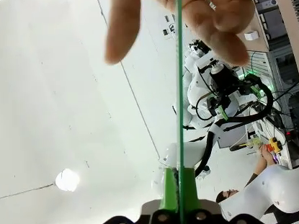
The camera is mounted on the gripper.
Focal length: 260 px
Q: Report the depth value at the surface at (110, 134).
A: Roughly 557.8 cm
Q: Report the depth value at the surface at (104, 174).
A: Roughly 566.3 cm
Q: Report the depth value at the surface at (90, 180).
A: Roughly 568.1 cm
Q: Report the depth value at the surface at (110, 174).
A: Roughly 566.5 cm
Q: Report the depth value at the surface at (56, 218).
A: Roughly 527.4 cm
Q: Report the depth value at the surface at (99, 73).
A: Roughly 537.0 cm
